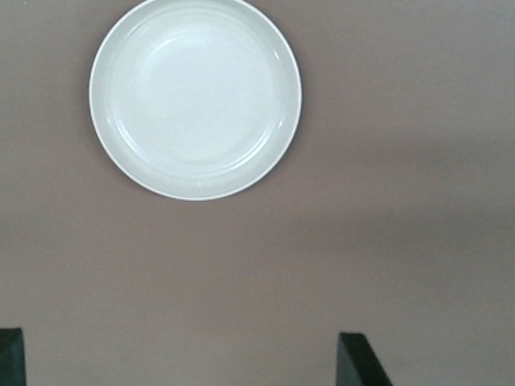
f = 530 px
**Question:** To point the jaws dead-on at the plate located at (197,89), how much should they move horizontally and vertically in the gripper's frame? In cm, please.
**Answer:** 0.8 left and 7.7 up

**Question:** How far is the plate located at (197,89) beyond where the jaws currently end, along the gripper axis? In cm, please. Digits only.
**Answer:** 36.0

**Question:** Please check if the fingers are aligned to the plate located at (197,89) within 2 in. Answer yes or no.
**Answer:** No.

